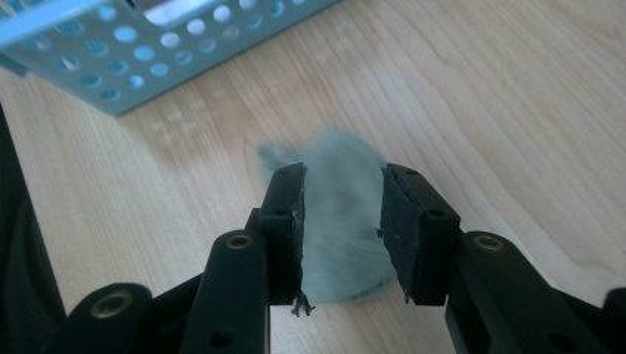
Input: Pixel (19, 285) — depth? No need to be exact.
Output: Roughly 0.21 metres.
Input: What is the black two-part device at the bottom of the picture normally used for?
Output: gripping and picking things up
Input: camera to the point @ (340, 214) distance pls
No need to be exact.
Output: Roughly 0.17 metres.
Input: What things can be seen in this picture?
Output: blue basket, grey-green cloth item, black gripper, wooden surface
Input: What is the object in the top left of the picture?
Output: a light blue plastic basket
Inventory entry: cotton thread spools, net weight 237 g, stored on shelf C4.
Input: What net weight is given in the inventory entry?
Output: 237 g
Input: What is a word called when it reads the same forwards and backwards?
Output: A word that reads the same both ways is called a palindrome.
